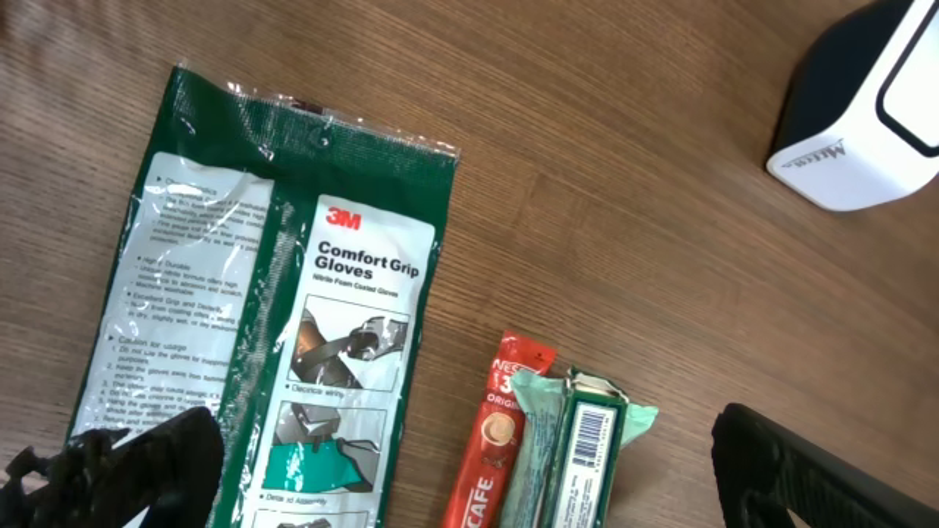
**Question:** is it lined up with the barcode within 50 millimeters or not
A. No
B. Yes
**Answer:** A. No

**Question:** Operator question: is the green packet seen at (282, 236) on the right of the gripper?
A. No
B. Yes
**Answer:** A. No

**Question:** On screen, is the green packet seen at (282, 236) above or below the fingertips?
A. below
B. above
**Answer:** B. above

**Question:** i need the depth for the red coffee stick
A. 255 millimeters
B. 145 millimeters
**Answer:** A. 255 millimeters

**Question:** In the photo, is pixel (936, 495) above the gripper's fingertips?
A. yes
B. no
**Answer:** B. no

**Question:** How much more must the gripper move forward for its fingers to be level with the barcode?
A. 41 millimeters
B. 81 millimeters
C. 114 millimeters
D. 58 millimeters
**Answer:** B. 81 millimeters

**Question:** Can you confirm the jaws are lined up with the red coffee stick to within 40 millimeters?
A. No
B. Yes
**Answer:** A. No

